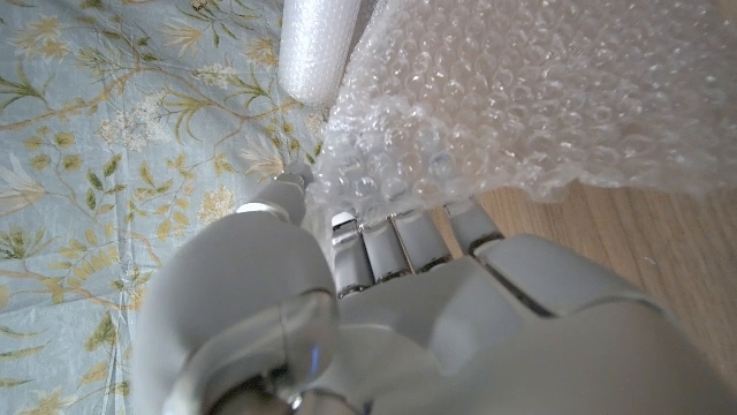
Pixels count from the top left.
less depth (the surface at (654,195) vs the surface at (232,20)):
the surface at (654,195)
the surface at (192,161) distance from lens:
56 cm
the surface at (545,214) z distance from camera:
25 cm
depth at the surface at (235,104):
64 cm
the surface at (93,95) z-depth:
54 cm
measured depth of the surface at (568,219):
24 cm
